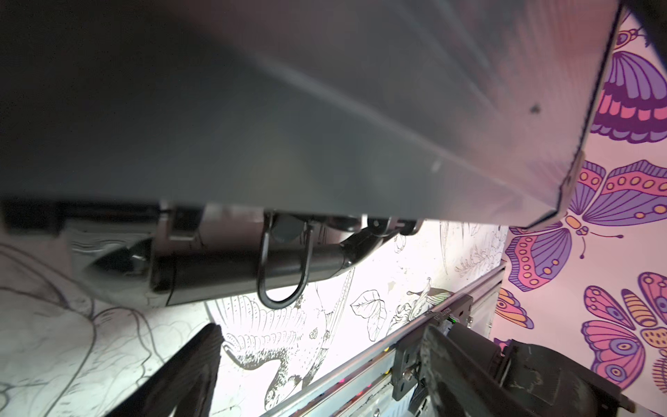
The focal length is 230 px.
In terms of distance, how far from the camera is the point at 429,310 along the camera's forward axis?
0.30 metres

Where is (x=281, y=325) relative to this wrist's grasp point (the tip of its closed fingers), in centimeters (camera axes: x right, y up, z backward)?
(-2.7, -2.3, -5.6)

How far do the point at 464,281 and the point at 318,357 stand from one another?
292 millimetres

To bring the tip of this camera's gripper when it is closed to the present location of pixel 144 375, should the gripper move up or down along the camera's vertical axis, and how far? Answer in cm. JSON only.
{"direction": "down", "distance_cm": 2.3}

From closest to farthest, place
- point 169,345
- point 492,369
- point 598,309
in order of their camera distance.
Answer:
point 169,345 < point 492,369 < point 598,309

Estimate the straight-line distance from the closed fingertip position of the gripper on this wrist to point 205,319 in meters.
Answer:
0.07

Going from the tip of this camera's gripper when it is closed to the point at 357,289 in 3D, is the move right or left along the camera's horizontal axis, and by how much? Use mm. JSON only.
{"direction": "right", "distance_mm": 29}

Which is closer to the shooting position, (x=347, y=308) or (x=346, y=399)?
(x=347, y=308)

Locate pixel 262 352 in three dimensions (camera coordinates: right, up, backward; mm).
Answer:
(-37, -87, -146)

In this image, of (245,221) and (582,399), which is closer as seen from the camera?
(245,221)

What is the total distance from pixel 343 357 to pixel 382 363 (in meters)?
0.07

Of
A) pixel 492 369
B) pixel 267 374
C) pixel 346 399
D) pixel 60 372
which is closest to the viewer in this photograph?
pixel 60 372

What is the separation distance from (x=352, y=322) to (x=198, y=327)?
12.5cm

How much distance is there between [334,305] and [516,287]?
52.8 centimetres

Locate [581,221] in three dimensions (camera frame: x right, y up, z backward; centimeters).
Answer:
(47.0, -3.0, -42.4)

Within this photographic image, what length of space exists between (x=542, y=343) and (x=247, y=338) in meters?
0.63

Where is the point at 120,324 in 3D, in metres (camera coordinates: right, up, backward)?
(-0.084, -0.047, -0.098)

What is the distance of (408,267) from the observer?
0.24 m

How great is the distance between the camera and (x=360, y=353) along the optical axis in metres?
0.22

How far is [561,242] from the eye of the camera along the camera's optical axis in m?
0.45

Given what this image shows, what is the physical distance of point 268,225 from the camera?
0.10 meters

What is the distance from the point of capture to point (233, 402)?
13.9cm

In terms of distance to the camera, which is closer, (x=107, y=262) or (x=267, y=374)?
(x=107, y=262)

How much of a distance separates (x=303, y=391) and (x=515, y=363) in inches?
8.98

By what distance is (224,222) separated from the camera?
0.379 feet

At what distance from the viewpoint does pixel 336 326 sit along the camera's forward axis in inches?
7.34

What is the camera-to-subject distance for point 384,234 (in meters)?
0.12
